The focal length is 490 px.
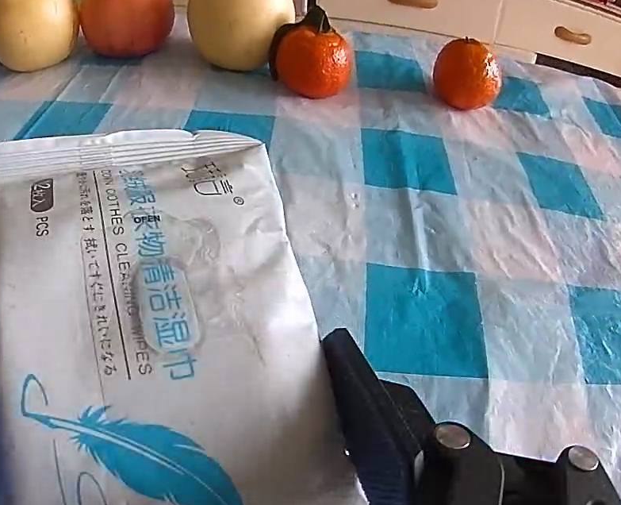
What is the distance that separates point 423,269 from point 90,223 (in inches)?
6.34

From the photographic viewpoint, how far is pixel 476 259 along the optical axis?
239 mm

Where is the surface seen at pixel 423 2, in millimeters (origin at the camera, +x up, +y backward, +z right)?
(670, -1213, 356)

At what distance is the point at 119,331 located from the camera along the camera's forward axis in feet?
0.34

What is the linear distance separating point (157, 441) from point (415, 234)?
0.600 ft

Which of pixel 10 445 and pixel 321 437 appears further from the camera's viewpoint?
pixel 321 437

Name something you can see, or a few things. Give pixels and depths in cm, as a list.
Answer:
- checked tabletop [538,250]: 24.9 cm
- white wipes pack [158,353]: 10.2 cm

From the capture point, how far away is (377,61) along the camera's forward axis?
37.4 cm

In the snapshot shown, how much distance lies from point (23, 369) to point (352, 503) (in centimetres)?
7.8

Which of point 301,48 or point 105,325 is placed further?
point 301,48

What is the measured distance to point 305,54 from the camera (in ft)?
1.00

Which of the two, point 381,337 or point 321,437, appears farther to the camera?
point 381,337

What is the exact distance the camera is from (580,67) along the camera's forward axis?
4.449 ft

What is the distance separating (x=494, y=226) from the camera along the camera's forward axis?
0.844 ft

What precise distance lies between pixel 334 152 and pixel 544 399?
0.18 meters

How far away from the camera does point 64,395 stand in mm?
91

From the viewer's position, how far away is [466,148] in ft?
1.00

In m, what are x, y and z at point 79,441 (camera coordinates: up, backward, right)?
(-0.040, -0.086, -0.045)
